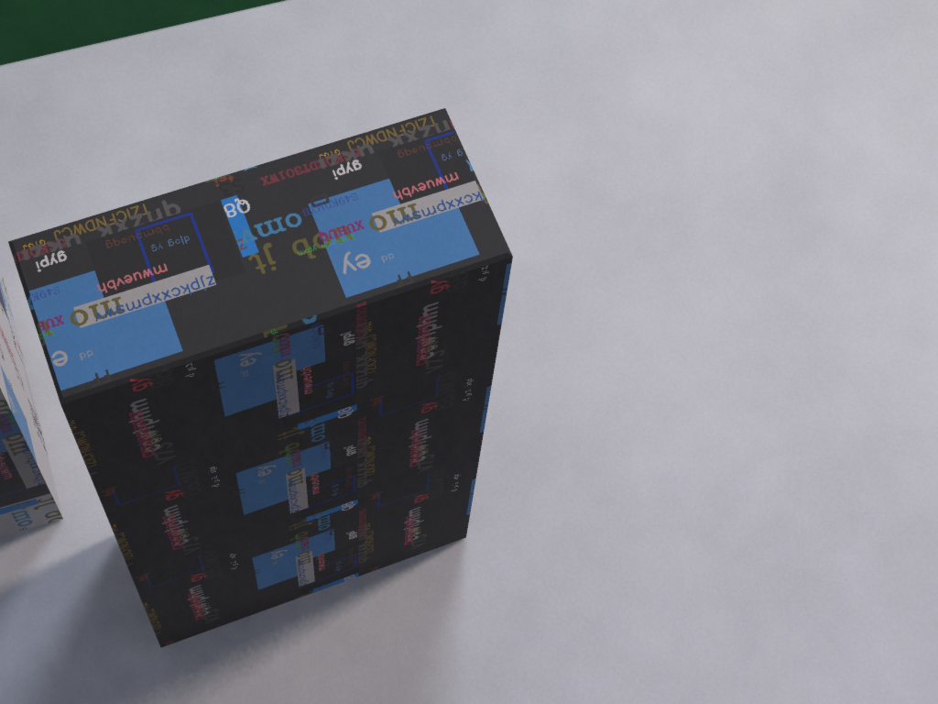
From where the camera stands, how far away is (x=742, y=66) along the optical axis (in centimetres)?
54.0

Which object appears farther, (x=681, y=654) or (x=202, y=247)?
(x=681, y=654)

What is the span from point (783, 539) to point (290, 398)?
0.188 m

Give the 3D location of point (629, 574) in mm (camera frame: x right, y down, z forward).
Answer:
(44, 61, 467)

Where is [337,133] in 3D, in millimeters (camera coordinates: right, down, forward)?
(-40, -67, 522)

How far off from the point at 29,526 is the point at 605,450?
160 millimetres

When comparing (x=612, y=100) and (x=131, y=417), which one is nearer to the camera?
(x=131, y=417)

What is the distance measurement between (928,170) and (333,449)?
0.801 ft

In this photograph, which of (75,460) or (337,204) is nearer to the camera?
(337,204)

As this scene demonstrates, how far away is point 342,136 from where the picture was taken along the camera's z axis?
0.521m

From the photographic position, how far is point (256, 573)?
0.427 metres

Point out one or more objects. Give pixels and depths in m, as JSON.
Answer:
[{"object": "box", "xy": [278, 368], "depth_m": 0.324}]

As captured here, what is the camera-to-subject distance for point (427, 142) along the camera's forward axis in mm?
329

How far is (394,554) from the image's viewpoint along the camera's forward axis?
0.457m

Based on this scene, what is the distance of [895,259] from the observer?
20.22 inches

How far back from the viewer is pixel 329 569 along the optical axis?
1.466 feet

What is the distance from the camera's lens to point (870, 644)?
46.3 centimetres

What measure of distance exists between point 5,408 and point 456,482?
110 mm
